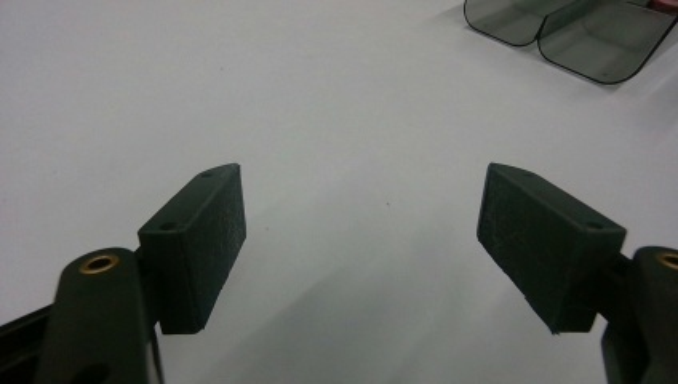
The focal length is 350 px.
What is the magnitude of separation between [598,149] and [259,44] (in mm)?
219

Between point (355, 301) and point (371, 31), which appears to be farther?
point (371, 31)

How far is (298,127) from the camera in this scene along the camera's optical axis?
18.6 centimetres

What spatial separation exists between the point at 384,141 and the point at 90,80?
0.185 m

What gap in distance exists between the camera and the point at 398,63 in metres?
0.231

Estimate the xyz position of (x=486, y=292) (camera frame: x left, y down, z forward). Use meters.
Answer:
(-0.053, 0.036, 0.125)

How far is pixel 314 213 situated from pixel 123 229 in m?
0.078

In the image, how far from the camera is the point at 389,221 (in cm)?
14.6

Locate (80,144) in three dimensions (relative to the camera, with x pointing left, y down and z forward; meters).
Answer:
(0.131, -0.024, 0.174)

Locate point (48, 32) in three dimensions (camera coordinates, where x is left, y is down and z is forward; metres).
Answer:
(0.212, -0.116, 0.252)

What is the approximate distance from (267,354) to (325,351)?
1.8cm

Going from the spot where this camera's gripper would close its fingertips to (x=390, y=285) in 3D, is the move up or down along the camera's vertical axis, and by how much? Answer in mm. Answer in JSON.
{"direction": "down", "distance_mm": 39}

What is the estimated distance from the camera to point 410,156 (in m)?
0.172

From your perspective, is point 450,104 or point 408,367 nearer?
point 408,367

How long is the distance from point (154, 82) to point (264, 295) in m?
0.162

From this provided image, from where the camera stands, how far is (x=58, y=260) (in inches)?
5.20

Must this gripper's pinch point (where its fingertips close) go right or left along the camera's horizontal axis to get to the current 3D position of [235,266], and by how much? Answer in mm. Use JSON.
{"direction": "left", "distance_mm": 44}

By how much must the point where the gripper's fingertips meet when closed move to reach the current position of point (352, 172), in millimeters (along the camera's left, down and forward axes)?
(-2, -5, 56)

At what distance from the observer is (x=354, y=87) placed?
21.1 cm

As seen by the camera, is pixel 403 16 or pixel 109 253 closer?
pixel 109 253

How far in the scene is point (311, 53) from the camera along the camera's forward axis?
0.781ft

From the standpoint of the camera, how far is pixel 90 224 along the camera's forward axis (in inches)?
5.61

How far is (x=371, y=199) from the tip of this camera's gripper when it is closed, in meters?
0.047

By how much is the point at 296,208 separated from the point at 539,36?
7.86 inches

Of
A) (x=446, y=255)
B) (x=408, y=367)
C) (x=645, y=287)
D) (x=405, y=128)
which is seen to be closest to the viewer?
(x=645, y=287)

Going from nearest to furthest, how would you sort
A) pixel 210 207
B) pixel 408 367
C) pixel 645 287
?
1. pixel 645 287
2. pixel 210 207
3. pixel 408 367

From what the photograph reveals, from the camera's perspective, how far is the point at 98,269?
0.219ft
